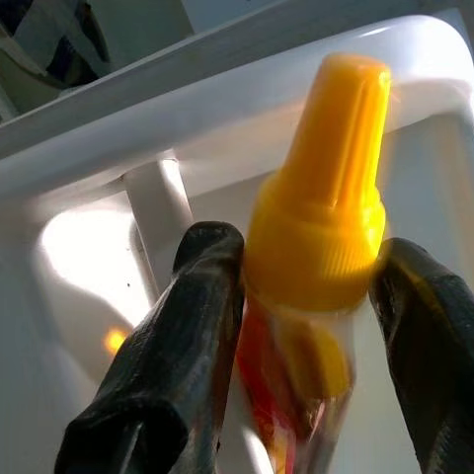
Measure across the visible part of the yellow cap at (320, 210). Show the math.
Real size ≈ 5.1 cm
Edge pixels: (297, 307), (359, 56)
Apparent size = √((359 − 297)² + (307 − 56)²) = 259 px
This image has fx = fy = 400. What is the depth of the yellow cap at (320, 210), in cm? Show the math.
Depth = focal length × real size / apparent size = 400 × 5.1 / 259 = 7.9 cm
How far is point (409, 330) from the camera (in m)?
0.073
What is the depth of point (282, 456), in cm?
11.8
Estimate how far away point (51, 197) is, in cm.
10.4
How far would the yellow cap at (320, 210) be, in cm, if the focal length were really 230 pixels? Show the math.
Depth = focal length × real size / apparent size = 230 × 5.1 / 259 = 4.5 cm
